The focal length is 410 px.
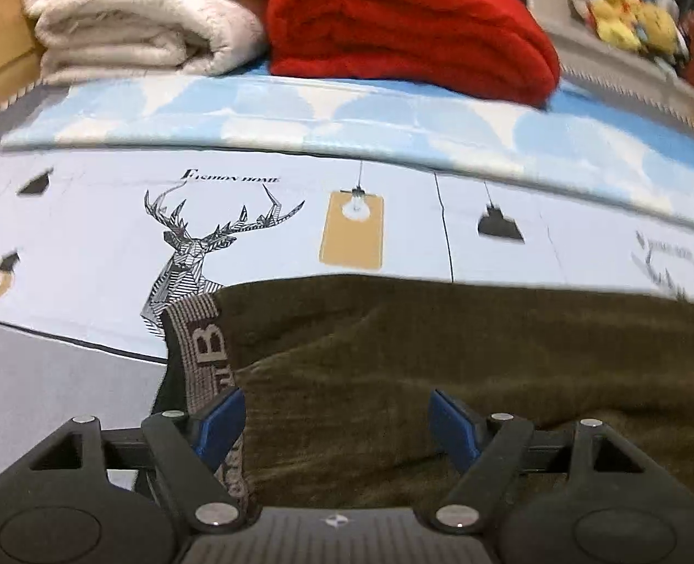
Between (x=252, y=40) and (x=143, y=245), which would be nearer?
(x=143, y=245)

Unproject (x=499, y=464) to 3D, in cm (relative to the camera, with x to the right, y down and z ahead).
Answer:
(3.2, 3.7, 7.5)

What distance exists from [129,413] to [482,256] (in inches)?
14.01

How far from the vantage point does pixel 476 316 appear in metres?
0.336

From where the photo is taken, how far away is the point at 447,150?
0.541m

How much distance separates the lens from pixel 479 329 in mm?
327

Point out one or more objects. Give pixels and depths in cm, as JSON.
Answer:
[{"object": "waistband", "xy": [203, 352], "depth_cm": 26.1}, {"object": "pants", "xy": [462, 358], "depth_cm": 30.5}]

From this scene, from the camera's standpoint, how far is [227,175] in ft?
1.533

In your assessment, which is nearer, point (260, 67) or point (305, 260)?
point (305, 260)

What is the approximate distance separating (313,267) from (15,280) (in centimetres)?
32.3

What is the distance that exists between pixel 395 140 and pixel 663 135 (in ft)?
2.835

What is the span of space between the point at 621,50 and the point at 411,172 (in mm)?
1100

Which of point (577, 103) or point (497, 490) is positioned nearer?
point (497, 490)

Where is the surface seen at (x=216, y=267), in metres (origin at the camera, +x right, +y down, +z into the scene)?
(-0.121, -0.014, 0.365)

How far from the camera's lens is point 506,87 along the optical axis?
2.213 feet

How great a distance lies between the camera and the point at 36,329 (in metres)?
0.295

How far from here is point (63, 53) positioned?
639 mm

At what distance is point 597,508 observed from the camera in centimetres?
5.4
